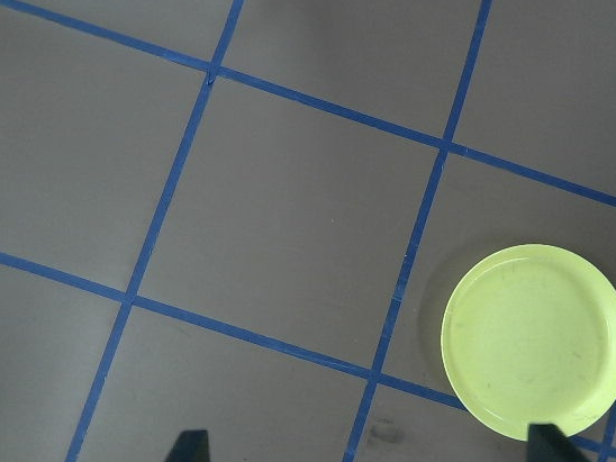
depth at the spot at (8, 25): 52 cm.
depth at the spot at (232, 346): 49 cm.
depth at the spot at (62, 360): 49 cm.
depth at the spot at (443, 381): 49 cm.
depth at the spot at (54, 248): 50 cm.
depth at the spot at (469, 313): 49 cm.
